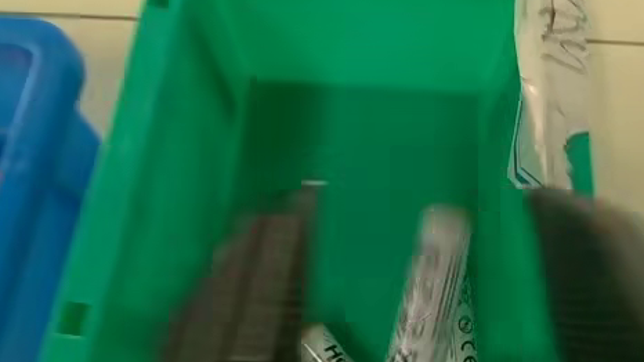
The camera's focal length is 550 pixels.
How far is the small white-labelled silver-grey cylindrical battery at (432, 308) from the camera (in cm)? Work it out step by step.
True size ≈ 2.0 cm
Endpoints: (403, 302), (453, 313)
Apparent size = √((453 − 403)² + (313 − 302)²) = 51 px
Distance from the camera = focal length × true size ÷ apparent size = 550 × 2.0 ÷ 51 = 21.6 cm
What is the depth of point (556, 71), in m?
0.167
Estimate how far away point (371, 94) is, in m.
0.258
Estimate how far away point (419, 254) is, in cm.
22.1
